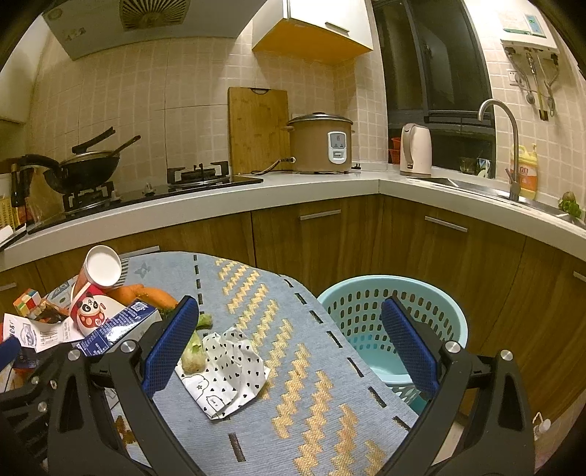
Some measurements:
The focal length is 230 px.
> Which is closer: the point at (272, 68), the rice cooker at (322, 146)?
rice cooker at (322, 146)
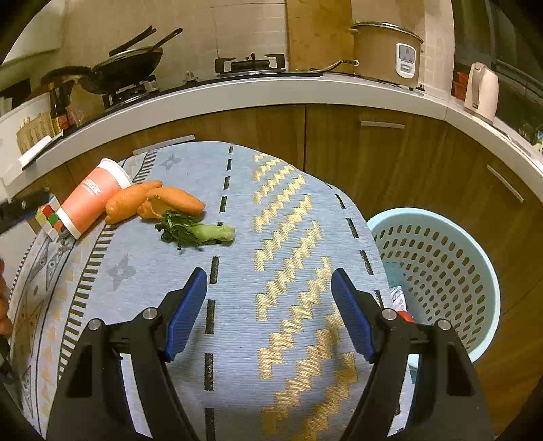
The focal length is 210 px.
> Which is closer: the light blue perforated basket at (438, 271), the vegetable scrap at (200, 232)?
vegetable scrap
